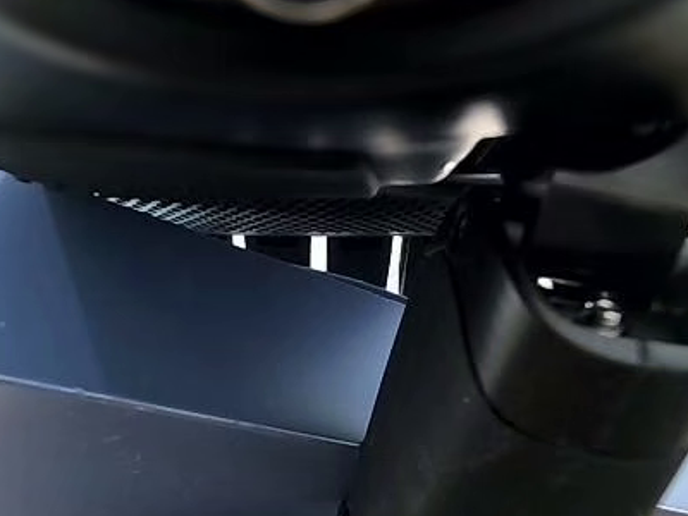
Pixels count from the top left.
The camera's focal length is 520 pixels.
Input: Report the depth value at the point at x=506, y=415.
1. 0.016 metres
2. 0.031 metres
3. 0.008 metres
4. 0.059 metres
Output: 4
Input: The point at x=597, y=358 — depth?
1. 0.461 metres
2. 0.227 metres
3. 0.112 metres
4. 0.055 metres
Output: 4
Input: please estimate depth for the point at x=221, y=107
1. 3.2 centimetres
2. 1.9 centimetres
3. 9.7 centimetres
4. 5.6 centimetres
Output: 4
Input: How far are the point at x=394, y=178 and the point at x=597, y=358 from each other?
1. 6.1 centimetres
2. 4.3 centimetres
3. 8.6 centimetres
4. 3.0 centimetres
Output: 4
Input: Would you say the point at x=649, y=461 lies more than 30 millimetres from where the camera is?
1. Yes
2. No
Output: 1
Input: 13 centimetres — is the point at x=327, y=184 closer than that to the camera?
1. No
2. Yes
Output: 2
